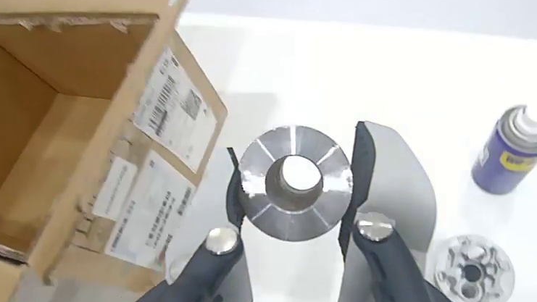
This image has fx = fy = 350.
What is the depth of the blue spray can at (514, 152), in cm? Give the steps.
Physical size ≈ 4.2 cm
Edge pixels: (488, 138), (536, 165)
Size in the image = √((536 − 488)² + (165 − 138)²) = 55 px
Distance = focal length × physical size / size in the image = 350 × 4.2 / 55 = 26.7 cm
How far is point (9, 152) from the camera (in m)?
0.477
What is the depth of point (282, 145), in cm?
10.8
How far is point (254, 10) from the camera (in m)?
1.530
